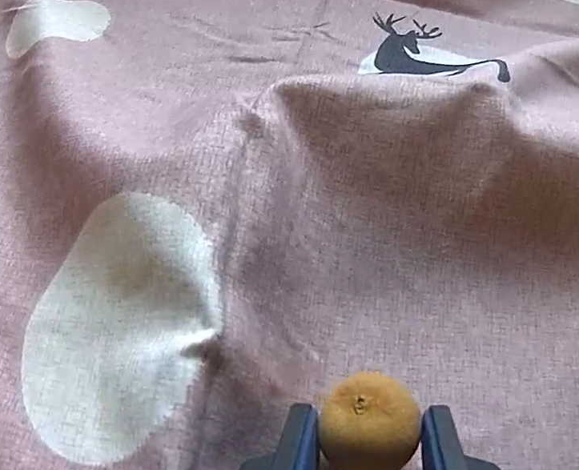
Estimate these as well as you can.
From where the picture was taken, the stem dimple @ (361, 403) is about 108mm away.
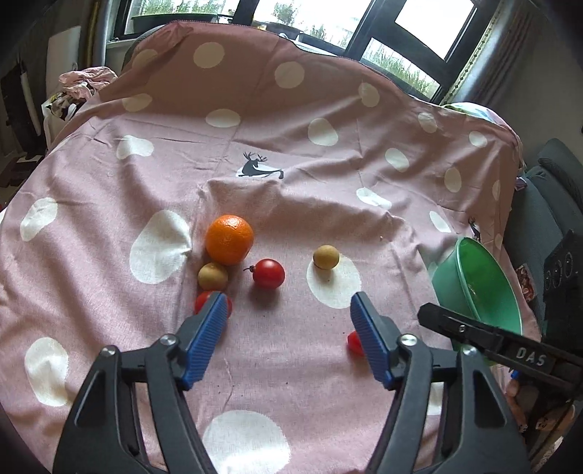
From where the picture was taken, the pink spotted cloth @ (292, 190) is about 260mm away.
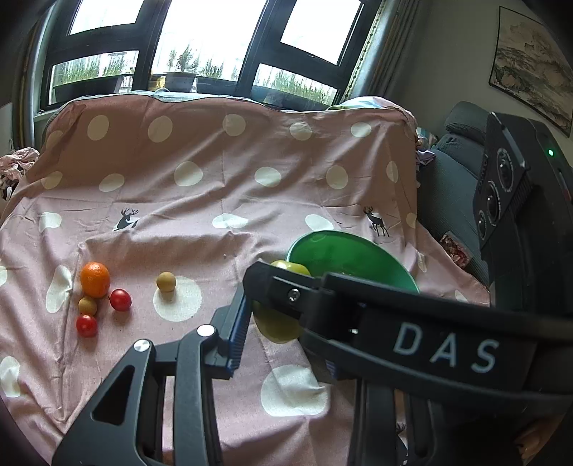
From where the picture was taken, the tan ball @ (165, 281) is about 248mm away.
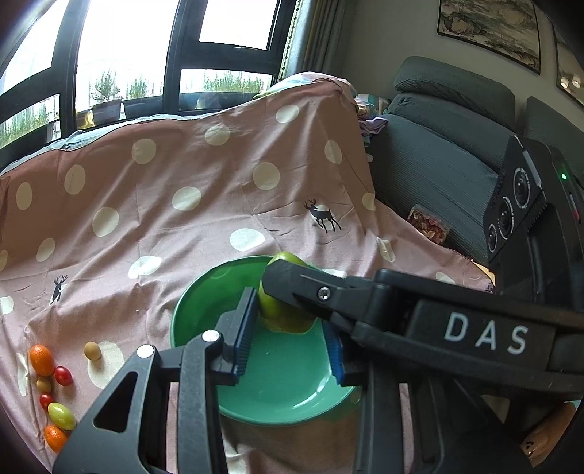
From where the picture was taken, the grey sofa @ (449, 153) is about 571mm away.
